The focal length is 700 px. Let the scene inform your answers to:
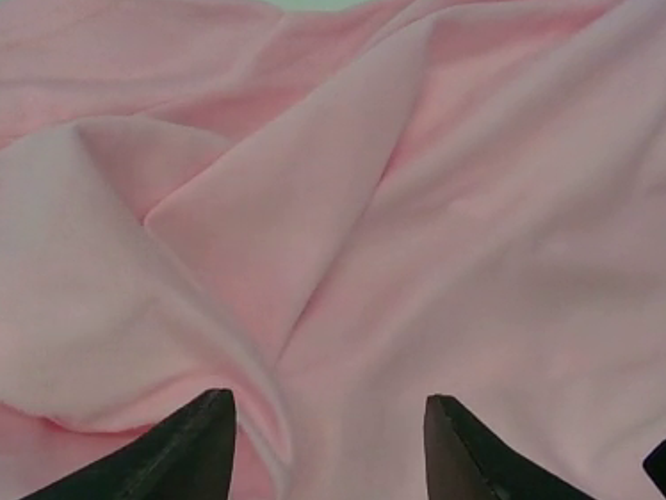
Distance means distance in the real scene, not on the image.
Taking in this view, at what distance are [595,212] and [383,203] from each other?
11.2 centimetres

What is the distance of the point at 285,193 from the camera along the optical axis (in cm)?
27.9

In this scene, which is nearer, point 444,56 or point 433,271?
point 433,271

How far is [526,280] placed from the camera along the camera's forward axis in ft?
1.068

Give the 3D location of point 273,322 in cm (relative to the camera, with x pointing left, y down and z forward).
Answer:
(2.4, 3.0, 28.8)

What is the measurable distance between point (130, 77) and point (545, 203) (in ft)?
0.635

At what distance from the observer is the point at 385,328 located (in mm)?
303

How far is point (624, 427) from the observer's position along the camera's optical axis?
333mm

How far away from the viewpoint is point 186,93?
298 mm

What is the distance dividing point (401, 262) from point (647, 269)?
0.135 meters

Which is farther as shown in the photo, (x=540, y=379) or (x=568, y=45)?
(x=568, y=45)

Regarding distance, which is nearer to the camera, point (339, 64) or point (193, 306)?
point (193, 306)

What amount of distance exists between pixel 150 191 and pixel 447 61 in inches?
6.28

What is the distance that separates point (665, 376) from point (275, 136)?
0.229 m

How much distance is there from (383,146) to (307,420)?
0.392 feet

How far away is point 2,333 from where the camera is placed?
213mm

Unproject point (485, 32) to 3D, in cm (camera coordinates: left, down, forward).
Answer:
(-7.4, -10.4, 34.5)

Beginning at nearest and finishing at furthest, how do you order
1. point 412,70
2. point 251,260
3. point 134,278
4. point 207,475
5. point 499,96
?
point 207,475 < point 134,278 < point 251,260 < point 412,70 < point 499,96

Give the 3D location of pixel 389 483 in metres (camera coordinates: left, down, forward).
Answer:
(-0.025, 0.102, 0.296)

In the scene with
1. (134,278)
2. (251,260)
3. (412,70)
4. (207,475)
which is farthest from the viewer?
(412,70)

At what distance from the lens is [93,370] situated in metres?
0.216

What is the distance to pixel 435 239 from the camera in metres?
0.316

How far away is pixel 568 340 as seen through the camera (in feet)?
1.084
